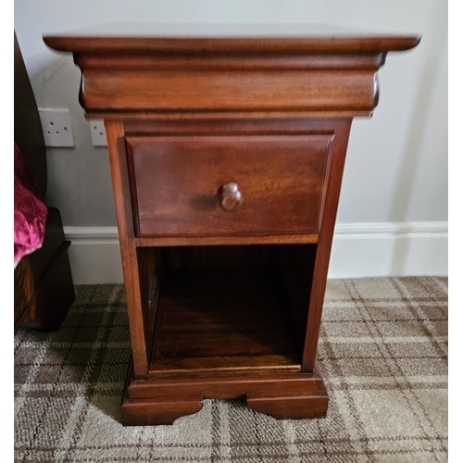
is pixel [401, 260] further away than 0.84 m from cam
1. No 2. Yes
2

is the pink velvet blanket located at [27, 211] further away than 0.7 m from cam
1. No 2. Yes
2

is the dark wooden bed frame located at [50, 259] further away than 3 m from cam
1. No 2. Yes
1

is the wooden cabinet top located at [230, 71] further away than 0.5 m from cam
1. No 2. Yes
2

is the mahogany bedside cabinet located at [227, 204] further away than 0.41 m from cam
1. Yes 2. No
1

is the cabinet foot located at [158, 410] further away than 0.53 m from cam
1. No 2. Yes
2

